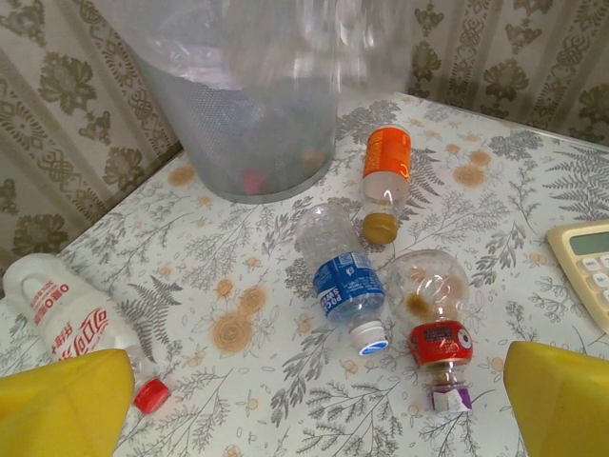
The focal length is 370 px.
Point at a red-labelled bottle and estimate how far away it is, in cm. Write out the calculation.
Position in the image: (433, 319)
Edge pixels: (424, 251), (437, 410)
Size in pixels = √((437 - 424)² + (410 - 251)²) = 160 px
True size ≈ 13.9 cm
Depth = focal length · true size / size in pixels = 370 · 13.9 / 160 = 32.1 cm
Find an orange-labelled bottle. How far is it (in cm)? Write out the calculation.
Position in the image: (385, 176)
Edge pixels: (362, 183), (408, 186)
Size in pixels = √((408 - 362)² + (186 - 183)²) = 46 px
True size ≈ 5.6 cm
Depth = focal length · true size / size in pixels = 370 · 5.6 / 46 = 45.0 cm
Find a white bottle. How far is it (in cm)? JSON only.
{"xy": [62, 314], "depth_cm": 37.0}
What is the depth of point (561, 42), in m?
0.512
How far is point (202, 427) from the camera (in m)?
0.341
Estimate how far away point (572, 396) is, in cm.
7.0
